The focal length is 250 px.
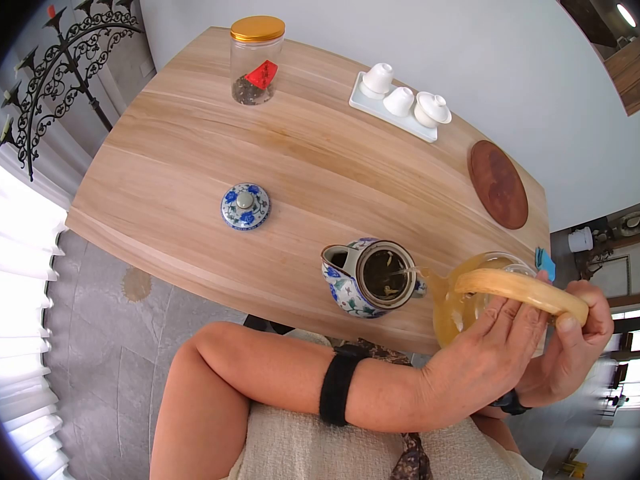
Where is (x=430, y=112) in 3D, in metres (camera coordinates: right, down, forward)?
(0.225, -0.264, 0.418)

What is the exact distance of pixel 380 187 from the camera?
41.5 centimetres

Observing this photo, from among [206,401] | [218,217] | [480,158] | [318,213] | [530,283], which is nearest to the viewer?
[530,283]

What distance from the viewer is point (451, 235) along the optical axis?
0.427 m

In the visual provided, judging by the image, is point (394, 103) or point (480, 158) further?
point (480, 158)

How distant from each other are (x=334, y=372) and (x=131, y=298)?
109.7 cm

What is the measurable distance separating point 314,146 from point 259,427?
404 millimetres

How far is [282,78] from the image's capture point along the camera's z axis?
416 mm

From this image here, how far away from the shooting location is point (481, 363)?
0.429 feet

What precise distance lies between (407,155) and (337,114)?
6.28 inches

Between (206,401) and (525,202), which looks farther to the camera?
(525,202)

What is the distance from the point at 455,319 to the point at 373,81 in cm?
44.4

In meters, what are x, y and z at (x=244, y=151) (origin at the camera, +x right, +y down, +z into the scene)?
(-0.123, -0.144, 0.368)

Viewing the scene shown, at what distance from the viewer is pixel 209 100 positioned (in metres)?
0.372

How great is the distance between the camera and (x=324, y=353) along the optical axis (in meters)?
0.193

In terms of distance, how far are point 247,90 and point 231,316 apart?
853 mm

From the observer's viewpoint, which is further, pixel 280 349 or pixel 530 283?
pixel 280 349

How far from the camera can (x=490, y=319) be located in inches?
6.06

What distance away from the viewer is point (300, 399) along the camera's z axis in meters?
0.165

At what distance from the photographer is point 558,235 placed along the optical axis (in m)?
1.583

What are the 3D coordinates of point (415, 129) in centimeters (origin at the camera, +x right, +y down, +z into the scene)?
(20.1, -23.7, 45.8)

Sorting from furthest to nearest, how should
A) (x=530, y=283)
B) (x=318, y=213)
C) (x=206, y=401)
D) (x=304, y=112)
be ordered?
(x=304, y=112) > (x=318, y=213) > (x=206, y=401) > (x=530, y=283)

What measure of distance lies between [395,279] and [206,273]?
0.855 feet
